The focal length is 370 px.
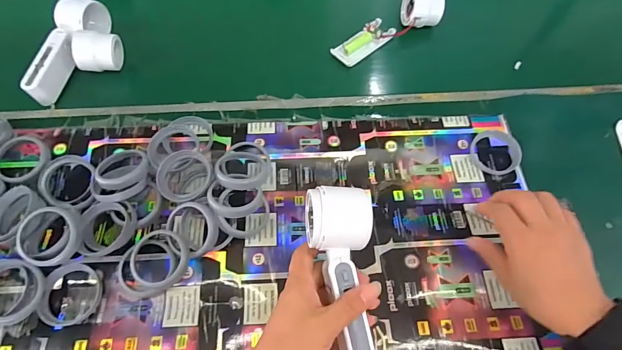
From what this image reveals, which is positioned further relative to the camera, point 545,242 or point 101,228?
point 101,228

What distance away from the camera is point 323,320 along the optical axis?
289 millimetres

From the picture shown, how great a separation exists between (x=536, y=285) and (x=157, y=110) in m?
0.47

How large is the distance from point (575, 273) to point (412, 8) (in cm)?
42.2

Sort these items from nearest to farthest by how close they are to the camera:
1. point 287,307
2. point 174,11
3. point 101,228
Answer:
point 287,307 < point 101,228 < point 174,11

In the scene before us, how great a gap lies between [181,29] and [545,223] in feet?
4.35

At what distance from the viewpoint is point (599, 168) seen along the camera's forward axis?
1.543ft

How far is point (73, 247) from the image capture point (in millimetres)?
374

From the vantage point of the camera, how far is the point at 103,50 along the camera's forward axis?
492mm

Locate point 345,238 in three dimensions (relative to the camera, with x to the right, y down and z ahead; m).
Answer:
(0.030, 0.056, 0.326)

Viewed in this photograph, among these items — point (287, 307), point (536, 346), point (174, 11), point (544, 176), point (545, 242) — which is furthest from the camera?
point (174, 11)

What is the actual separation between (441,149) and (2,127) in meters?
0.55

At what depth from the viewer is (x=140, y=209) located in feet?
1.43

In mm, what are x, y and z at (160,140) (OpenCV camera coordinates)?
(-180, -41, 440)

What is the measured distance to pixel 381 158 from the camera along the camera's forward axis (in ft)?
1.52

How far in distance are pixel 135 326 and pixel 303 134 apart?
11.05 inches

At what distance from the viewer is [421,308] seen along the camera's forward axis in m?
0.38

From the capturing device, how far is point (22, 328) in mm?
368

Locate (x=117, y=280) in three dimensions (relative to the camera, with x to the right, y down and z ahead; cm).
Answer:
(-20.2, 11.0, 38.5)

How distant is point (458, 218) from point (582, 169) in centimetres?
18.4

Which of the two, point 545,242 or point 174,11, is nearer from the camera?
point 545,242

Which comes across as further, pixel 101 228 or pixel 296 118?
pixel 296 118

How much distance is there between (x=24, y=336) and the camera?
36.2 cm
